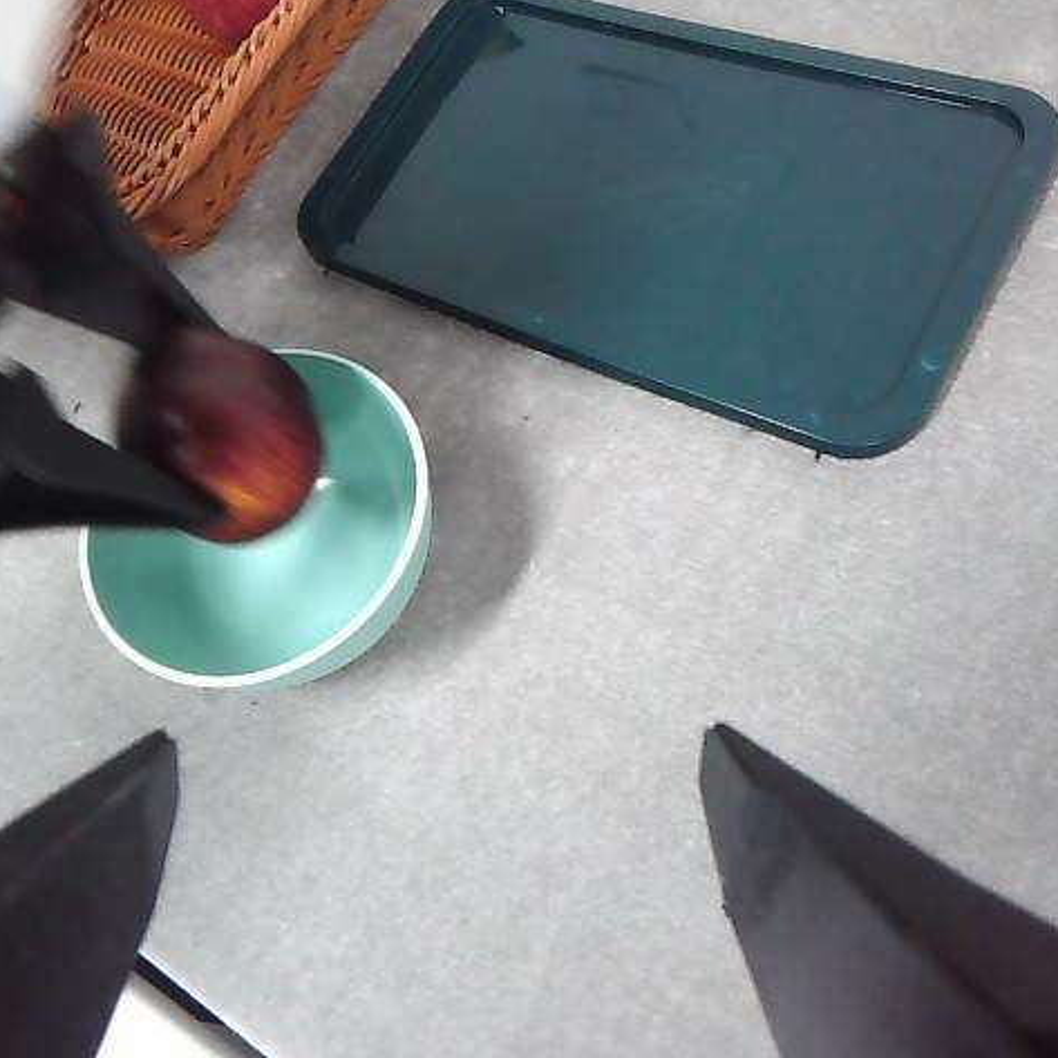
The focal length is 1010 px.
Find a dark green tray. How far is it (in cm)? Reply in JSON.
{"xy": [757, 229], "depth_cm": 38.3}
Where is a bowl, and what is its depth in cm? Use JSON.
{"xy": [278, 609], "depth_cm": 36.7}
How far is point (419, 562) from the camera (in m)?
0.33
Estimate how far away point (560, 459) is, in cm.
36.8
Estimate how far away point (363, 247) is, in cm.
43.0
